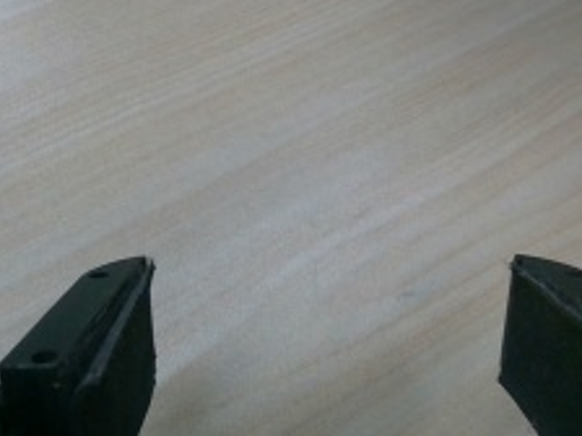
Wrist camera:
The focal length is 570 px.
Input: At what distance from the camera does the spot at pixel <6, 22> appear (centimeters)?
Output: approx. 16.7 centimeters
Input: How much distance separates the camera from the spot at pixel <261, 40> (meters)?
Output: approx. 0.172 meters
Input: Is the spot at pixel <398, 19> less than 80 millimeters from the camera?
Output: no
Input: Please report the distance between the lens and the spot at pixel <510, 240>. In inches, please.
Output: approx. 5.7 inches
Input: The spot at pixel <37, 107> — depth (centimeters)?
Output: approx. 15.2 centimeters
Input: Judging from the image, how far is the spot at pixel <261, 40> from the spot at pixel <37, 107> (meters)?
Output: approx. 0.066 meters
